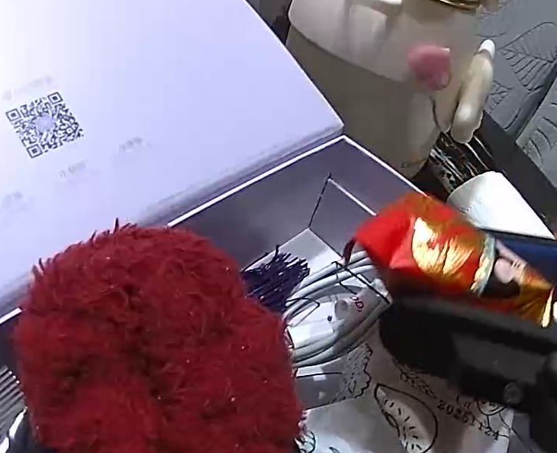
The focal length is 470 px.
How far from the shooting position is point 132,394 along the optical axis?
0.262 ft

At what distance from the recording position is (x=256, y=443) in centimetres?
7.9

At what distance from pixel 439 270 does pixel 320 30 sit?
0.14 metres

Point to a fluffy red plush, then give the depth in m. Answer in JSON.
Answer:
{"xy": [155, 450], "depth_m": 0.072}

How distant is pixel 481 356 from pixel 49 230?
11.2 centimetres

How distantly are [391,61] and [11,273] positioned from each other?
0.17 meters

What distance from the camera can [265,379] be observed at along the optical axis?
0.297ft

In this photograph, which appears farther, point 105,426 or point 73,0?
point 73,0

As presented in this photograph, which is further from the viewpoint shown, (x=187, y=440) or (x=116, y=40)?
(x=116, y=40)

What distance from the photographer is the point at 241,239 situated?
7.06 inches

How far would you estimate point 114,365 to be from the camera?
3.29 inches

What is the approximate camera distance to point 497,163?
343 mm

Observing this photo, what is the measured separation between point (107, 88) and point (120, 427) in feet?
0.36

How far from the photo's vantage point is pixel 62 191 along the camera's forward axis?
0.12 m

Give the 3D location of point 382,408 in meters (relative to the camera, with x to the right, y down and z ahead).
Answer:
(0.034, 0.054, 0.135)

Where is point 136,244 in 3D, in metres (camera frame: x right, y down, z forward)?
(-0.032, 0.004, 0.103)

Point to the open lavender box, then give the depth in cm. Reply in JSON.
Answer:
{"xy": [360, 174], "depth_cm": 19.6}

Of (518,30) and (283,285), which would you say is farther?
(518,30)

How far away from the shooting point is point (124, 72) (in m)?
0.15
